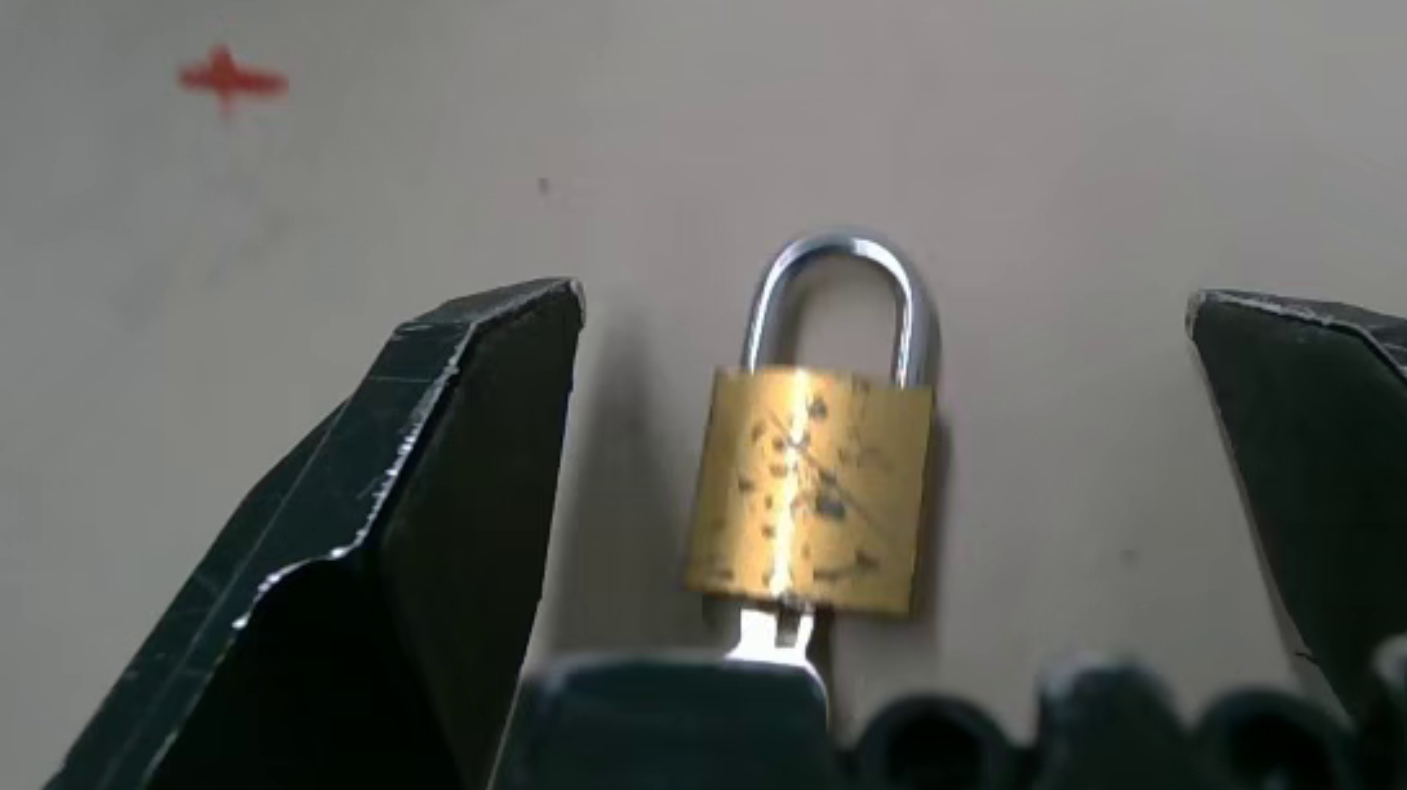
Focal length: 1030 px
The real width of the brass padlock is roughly 2.2 cm.
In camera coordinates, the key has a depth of 10.1 cm.
